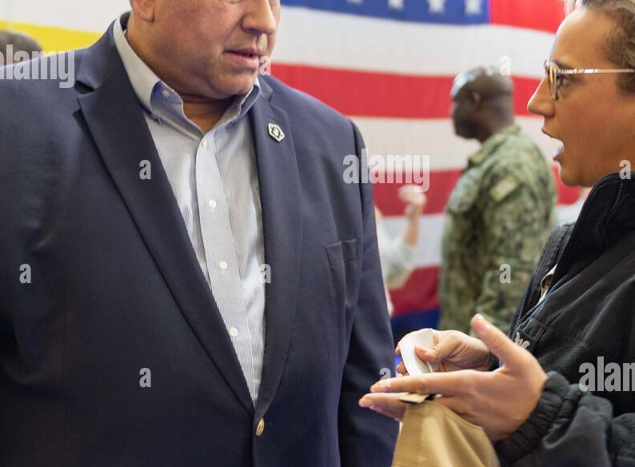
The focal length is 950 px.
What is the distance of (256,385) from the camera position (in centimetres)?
158

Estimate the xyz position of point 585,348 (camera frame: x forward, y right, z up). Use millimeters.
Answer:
(1306, 374, -161)

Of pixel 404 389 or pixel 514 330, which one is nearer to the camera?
pixel 404 389

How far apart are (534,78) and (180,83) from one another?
4552mm

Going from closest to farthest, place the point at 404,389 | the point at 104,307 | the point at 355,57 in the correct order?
the point at 404,389 → the point at 104,307 → the point at 355,57

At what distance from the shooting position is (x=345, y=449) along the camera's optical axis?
181cm

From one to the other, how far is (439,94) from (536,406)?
13.8 feet

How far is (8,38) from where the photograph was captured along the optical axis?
10.6ft

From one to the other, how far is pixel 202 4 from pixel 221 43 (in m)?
0.07

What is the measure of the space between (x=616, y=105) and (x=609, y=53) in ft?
0.27

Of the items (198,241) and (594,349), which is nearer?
(594,349)

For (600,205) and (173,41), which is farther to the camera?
(173,41)

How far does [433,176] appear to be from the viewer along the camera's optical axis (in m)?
5.27

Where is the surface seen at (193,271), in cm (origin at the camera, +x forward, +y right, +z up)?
(153, -20, -6)

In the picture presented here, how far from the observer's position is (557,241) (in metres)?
1.65

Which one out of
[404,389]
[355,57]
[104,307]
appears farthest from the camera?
[355,57]

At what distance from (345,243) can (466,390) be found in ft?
1.91

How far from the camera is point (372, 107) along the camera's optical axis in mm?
4949

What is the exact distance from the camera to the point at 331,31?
184 inches

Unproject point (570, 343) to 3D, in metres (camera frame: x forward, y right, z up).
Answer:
(1.34, 0.36, -0.16)

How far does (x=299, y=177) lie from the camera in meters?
1.73

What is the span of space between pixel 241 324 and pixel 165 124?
378mm

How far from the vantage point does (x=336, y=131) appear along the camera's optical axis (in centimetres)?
186
